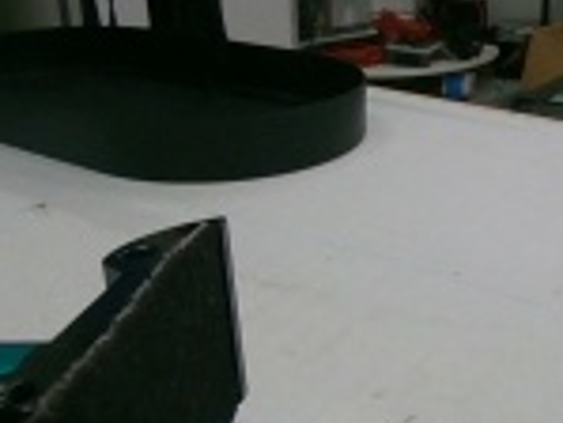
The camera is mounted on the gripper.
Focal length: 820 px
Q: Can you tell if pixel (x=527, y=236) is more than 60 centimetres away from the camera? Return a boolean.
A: false
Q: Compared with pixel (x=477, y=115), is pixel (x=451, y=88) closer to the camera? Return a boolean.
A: false
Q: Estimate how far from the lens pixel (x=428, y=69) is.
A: 290 centimetres, roughly.
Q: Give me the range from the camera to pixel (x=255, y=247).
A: 33 centimetres or so.
